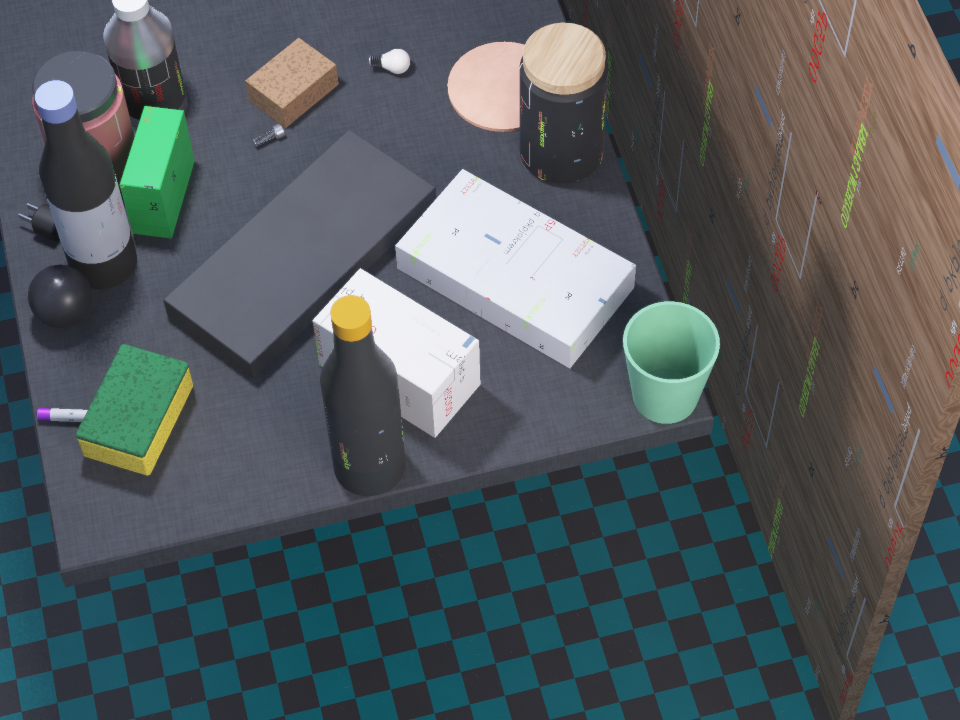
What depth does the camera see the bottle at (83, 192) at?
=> 1.73 m
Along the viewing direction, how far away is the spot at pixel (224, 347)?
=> 1.79 m
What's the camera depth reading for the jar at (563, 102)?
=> 1.79 m
